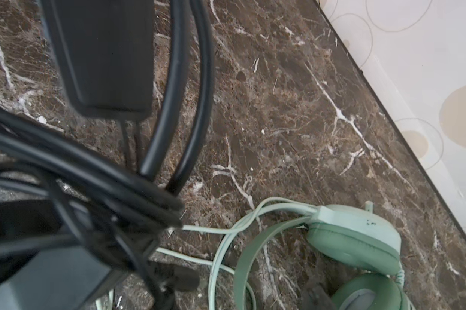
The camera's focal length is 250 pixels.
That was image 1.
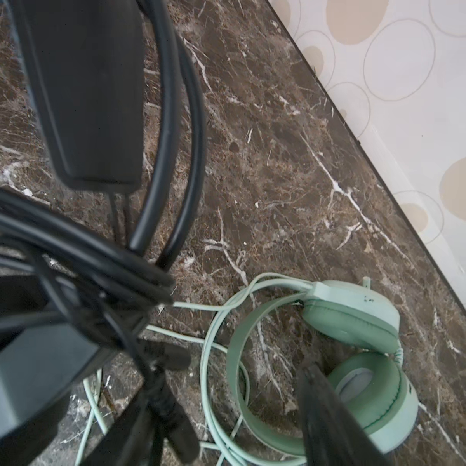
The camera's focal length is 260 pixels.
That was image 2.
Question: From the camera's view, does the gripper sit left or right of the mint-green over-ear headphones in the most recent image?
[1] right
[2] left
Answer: 2

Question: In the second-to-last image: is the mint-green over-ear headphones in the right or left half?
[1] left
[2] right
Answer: 2

